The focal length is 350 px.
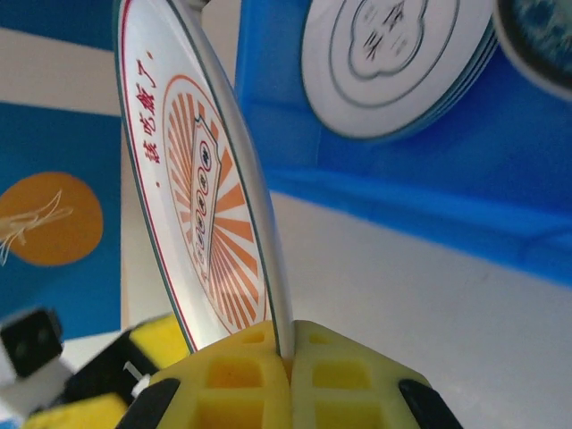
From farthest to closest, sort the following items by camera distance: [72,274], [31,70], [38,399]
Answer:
[72,274] → [31,70] → [38,399]

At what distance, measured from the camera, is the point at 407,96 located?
250 mm

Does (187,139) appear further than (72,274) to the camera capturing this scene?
No

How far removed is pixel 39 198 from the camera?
577mm

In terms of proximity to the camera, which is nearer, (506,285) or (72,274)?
(506,285)

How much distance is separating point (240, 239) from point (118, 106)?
0.610 meters

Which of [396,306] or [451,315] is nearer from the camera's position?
[451,315]

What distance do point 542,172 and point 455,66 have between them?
8.2 cm

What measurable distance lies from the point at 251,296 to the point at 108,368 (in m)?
0.228

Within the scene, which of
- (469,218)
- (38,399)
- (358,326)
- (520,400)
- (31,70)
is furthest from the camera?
(31,70)

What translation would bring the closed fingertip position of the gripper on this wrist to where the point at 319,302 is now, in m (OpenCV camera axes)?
(0.037, 0.061, 0.284)

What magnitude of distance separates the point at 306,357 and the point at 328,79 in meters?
0.282

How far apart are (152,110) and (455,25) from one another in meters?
0.191

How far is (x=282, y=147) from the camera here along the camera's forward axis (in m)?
0.338

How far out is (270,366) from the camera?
68mm

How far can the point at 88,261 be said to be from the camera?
0.631m

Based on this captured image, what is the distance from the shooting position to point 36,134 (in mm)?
564

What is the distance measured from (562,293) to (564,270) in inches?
4.17

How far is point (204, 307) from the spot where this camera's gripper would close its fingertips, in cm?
10.0

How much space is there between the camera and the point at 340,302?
0.351 m

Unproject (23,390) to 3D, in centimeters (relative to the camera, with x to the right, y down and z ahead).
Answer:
(-18.4, 12.4, 24.6)

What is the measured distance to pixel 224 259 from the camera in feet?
0.466

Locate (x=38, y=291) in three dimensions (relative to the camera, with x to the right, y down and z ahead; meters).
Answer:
(-0.419, 0.132, 0.594)

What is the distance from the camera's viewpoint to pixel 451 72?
0.217m

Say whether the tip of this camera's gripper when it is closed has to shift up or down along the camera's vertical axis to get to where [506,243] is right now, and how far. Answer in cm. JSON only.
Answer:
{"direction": "up", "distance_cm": 2.2}

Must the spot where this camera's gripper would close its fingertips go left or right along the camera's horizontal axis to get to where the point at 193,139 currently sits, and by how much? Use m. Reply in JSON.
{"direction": "left", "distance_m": 0.036}

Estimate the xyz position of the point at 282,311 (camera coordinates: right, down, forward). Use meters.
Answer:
(0.000, 0.021, 0.075)
